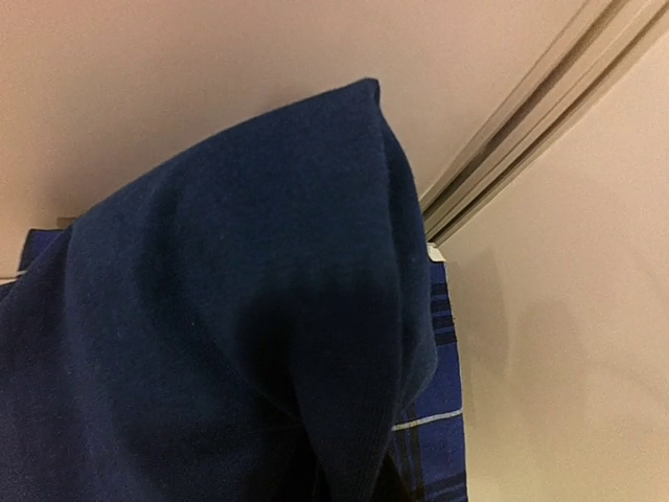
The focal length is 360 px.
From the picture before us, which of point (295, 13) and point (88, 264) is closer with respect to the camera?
point (88, 264)

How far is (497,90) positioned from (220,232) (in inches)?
6.83

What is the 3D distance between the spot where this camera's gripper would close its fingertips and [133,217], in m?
0.091

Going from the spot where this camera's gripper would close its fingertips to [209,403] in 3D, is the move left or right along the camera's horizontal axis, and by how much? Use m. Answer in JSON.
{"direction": "left", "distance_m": 0.036}

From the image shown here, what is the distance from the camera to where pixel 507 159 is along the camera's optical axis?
0.700 feet

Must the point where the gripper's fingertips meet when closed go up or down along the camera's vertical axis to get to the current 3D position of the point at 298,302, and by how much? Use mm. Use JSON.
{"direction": "up", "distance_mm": 39}

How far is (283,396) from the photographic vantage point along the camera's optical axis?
3.45 inches

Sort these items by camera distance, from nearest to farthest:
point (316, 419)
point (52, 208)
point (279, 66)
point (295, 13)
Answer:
point (316, 419)
point (295, 13)
point (279, 66)
point (52, 208)

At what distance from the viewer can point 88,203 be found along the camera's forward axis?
0.188 metres

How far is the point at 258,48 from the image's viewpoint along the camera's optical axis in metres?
0.130

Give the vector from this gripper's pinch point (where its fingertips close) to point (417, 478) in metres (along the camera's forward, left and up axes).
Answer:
(0.079, -0.045, -0.078)

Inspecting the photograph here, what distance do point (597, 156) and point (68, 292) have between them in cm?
25.8

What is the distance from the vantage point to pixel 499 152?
0.213 metres

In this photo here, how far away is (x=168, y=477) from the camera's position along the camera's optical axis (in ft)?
0.267

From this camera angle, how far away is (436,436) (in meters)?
0.183

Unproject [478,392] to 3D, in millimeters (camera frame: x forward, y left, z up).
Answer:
(264, -118, -119)

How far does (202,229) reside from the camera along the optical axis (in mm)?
97

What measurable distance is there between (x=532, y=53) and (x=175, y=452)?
0.769ft

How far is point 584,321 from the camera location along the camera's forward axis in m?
0.175

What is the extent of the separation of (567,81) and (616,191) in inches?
2.66

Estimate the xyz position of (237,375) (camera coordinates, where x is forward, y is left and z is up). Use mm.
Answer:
(90, 27, -34)

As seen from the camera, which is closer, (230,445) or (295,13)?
(230,445)

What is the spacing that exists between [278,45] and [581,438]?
27.3cm

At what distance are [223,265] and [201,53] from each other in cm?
9.3

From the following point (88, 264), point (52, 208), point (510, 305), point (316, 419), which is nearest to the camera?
point (316, 419)

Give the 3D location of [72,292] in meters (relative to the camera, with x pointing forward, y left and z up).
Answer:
(0.097, 0.088, -0.014)

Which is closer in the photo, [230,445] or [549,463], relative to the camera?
[230,445]
